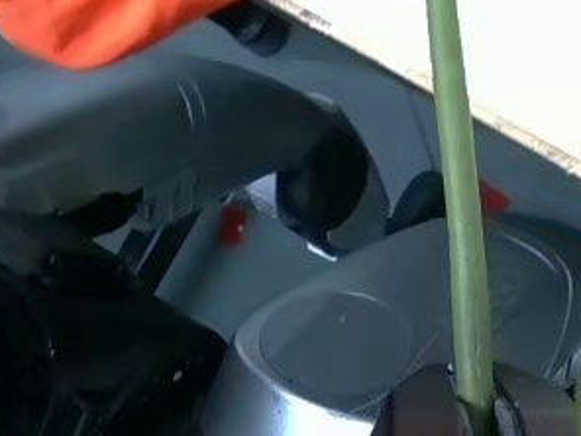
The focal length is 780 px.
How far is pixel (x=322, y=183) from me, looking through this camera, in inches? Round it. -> It's 24 in away.
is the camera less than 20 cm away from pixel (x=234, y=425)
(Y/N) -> N
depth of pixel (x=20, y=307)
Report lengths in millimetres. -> Approximately 248 mm.
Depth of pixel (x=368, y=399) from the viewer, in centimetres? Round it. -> Depth: 25 cm.
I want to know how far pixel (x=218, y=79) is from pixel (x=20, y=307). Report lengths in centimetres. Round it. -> Around 27 cm, point to point.
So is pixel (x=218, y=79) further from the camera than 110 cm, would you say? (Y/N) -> N
